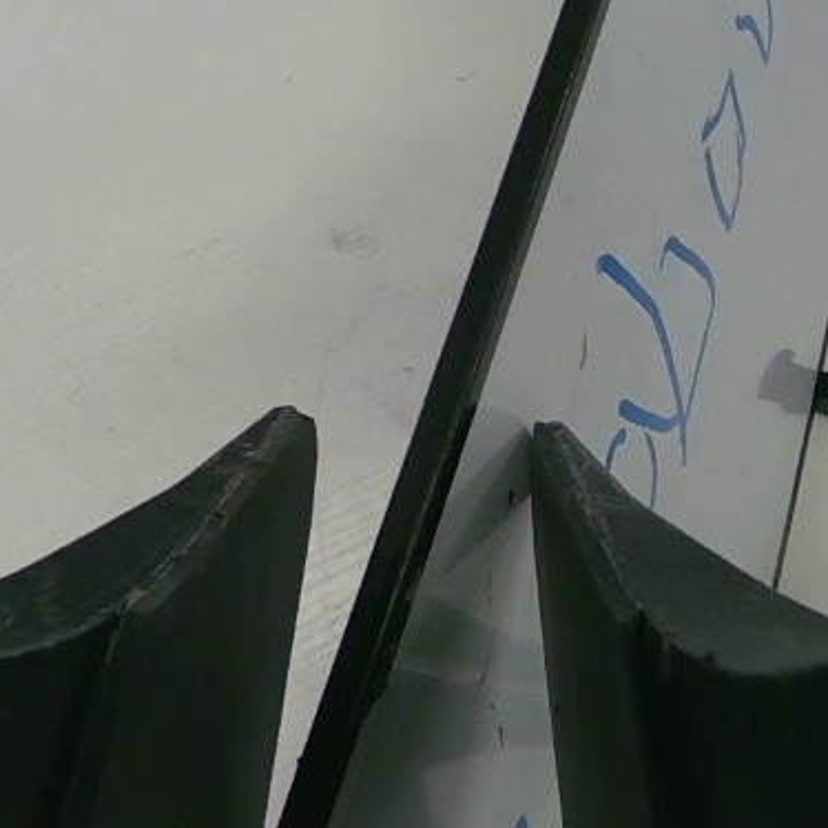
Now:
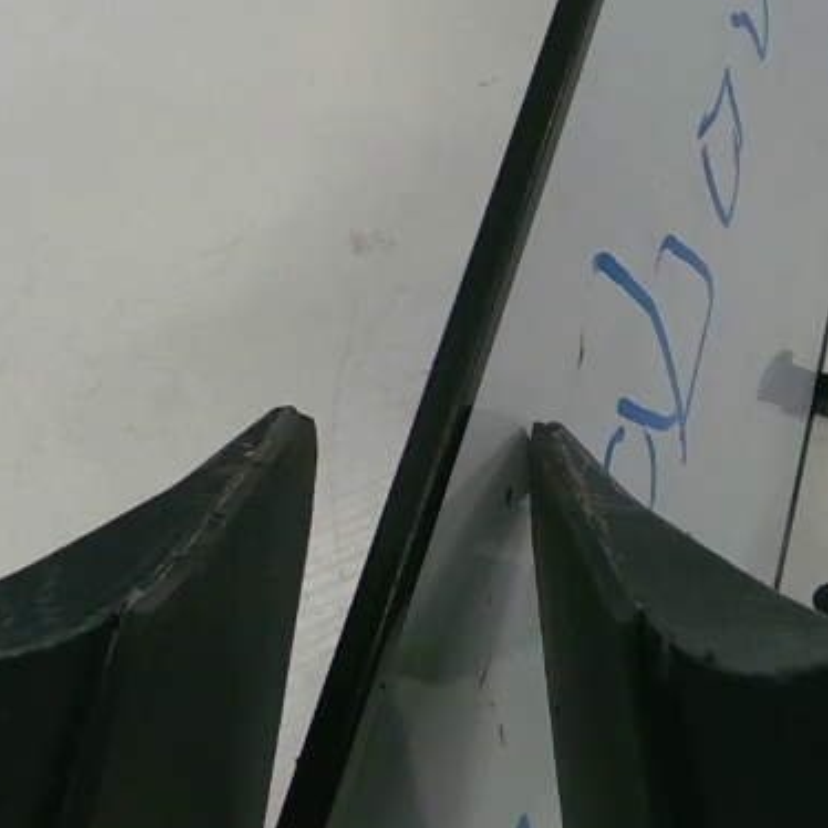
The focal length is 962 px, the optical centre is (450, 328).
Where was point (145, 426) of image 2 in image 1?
[126, 428]
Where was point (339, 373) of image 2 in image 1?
[322, 371]
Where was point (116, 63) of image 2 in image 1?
[91, 63]
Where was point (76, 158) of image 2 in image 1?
[52, 159]
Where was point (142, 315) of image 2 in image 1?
[122, 316]
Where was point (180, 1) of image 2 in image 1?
out of view
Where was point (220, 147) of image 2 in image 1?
[197, 146]
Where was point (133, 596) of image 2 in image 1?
on the gripper
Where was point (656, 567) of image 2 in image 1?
on the gripper
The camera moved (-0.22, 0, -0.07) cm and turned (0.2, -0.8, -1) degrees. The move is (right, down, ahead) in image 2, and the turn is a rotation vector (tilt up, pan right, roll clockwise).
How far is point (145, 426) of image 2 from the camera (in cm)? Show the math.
In image 1: (126, 428)
Lens distortion: small
Corrected for the turn = (126, 428) rotated by (-0.2, 0.8, 1) degrees = (139, 425)
Parallax in x = 139 - 145 = -6 px, too small to triangulate
Depth by eye ≈ 40.8 cm
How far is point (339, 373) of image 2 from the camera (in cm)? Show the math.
In image 1: (322, 371)
Lens distortion: small
Corrected for the turn = (322, 371) rotated by (-0.2, 0.8, 1) degrees = (335, 372)
Parallax in x = 335 - 339 = -4 px, too small to triangulate
Depth by eye ≈ 42.0 cm
